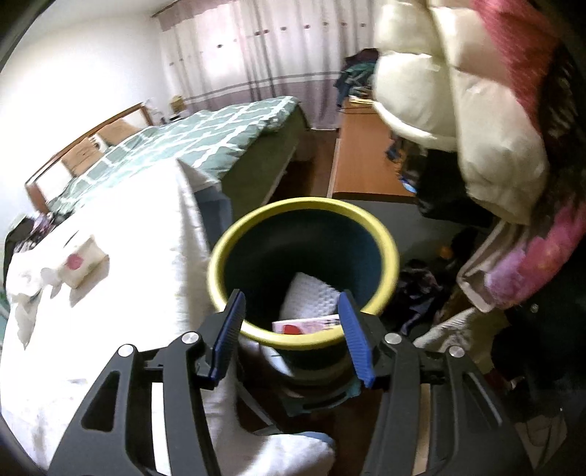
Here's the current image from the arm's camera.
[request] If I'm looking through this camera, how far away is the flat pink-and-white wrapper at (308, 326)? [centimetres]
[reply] 32.7 cm
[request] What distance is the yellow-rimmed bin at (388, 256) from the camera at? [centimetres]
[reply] 24.6 cm
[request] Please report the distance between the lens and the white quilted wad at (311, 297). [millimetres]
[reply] 346 mm
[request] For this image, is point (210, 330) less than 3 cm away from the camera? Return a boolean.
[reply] False
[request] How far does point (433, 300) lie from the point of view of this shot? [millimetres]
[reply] 515 mm
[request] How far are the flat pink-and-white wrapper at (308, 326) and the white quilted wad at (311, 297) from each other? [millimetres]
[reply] 47 mm
